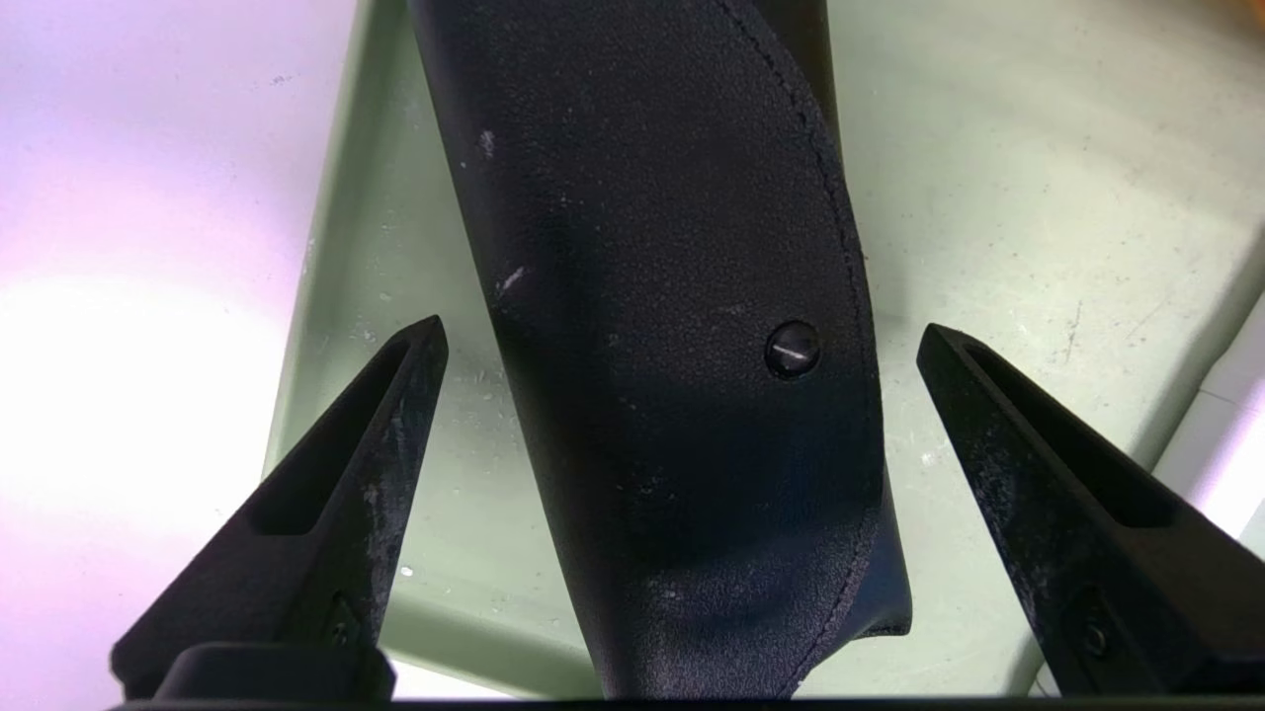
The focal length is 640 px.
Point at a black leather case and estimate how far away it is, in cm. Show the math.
Pixel: (672, 326)
Endpoints: (504, 363), (869, 306)
Size in the image = sqrt((869 - 504)**2 + (363 - 306)**2) = 369 px
True size ~ 6.4 cm
Depth = focal length * true size / size in the image = 640 * 6.4 / 369 = 11.1 cm
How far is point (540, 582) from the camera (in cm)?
15.8
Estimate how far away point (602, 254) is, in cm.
9.8
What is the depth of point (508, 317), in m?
0.107
